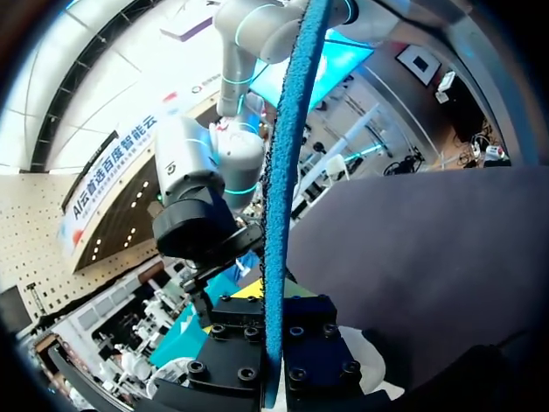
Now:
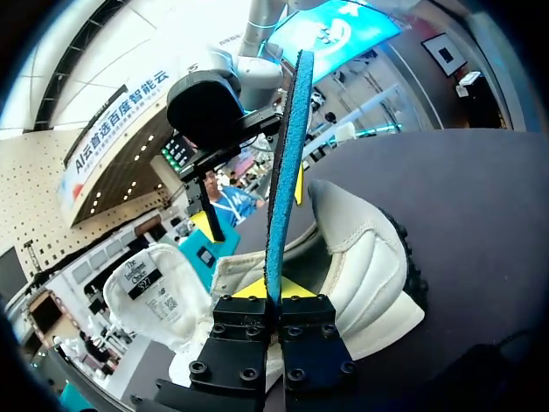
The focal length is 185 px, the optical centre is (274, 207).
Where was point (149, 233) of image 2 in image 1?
[153, 280]
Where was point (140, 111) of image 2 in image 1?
[133, 157]
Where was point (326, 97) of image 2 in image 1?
[311, 128]
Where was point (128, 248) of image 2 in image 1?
[133, 296]
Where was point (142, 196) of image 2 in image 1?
[143, 242]
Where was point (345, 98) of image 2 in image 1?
[330, 126]
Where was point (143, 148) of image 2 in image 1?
[139, 194]
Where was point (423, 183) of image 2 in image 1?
[413, 249]
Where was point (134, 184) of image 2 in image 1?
[133, 230]
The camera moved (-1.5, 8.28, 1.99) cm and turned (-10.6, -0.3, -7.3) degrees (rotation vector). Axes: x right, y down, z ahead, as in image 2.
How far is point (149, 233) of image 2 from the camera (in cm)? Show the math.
Same point in image 1: (153, 280)
Lens distortion: too large to triangulate
Depth by eye ≈ 579.8 cm
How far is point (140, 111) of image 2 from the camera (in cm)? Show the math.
Same point in image 1: (133, 157)
Lens distortion: too large to triangulate
Depth by eye ≈ 450.3 cm
